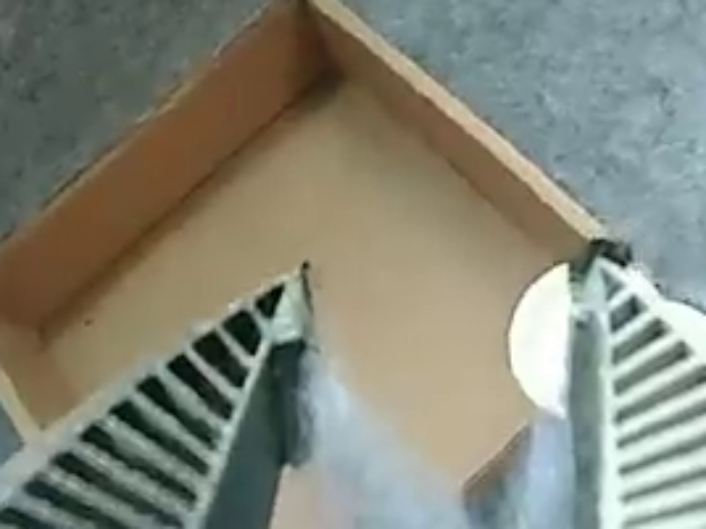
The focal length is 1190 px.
the point at <88, 230> depth from viewpoint: 368 millimeters.
farthest of the point at <575, 190> and the point at <615, 346>: The point at <575, 190>.
the point at <38, 267> z distance from camera: 372 millimeters.
which farther the point at <151, 138> vs the point at <644, 398>: The point at <151, 138>.
